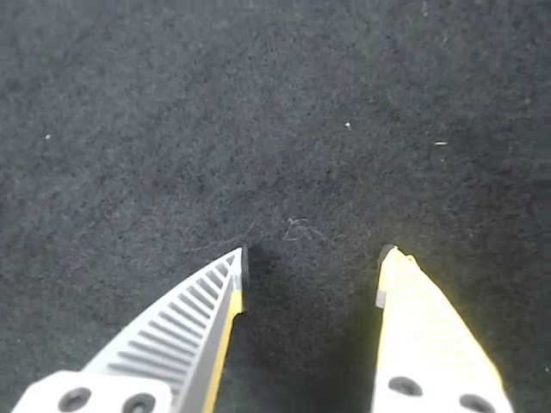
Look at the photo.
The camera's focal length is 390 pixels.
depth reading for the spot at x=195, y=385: 8.1 cm
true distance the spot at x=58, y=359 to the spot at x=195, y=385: 11.6 cm
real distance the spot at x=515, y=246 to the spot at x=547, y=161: 3.4 cm
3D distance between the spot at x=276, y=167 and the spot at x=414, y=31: 7.1 cm
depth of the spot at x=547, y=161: 14.5 cm
